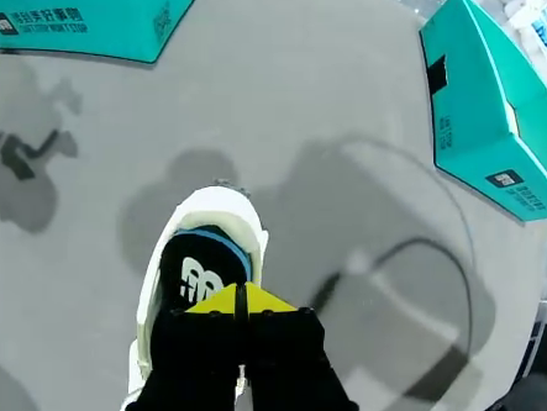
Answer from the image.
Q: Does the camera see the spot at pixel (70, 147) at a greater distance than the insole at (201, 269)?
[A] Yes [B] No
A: [A]
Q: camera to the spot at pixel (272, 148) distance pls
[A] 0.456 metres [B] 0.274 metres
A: [B]
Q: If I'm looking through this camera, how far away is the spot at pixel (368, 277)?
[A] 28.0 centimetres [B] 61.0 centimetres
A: [A]
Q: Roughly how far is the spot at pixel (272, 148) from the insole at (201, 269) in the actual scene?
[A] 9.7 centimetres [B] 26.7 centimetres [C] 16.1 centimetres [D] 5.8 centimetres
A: [C]
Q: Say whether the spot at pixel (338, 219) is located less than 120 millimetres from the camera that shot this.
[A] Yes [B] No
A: [B]
